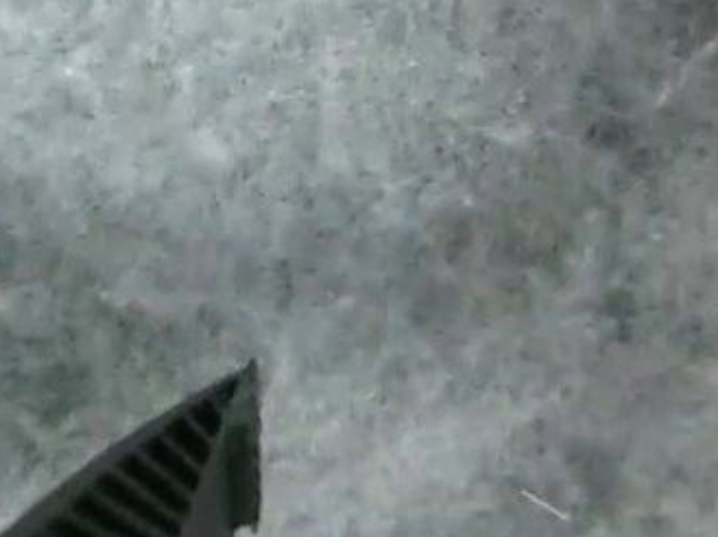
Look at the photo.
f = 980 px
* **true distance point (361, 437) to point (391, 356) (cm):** 1.4
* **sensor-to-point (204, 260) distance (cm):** 15.8
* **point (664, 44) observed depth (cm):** 18.7
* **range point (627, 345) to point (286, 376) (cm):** 6.1
